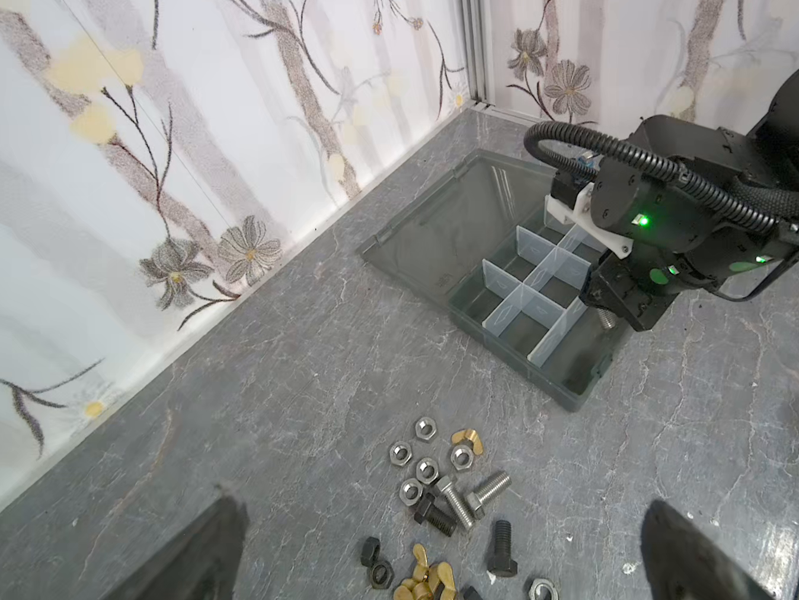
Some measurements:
wrist cam says up or down from the tool axis for the matte black bolt @ 502,567?
(A) down (B) up
A
In the approach direction, what's the distance between the fingertips and the silver steel bolt @ 447,488?
(A) 11.7 centimetres (B) 20.7 centimetres (C) 6.6 centimetres
B
Where does the silver steel bolt @ 447,488 sit laterally compared with the fingertips?
0.8 centimetres to the right
With 7 centimetres more along my pointing direction, would I still be short of the matte black bolt @ 502,567?
(A) No (B) Yes
B
Which way to the matte black bolt @ 502,567 from the tool tip, left or right?
(A) right (B) left
A
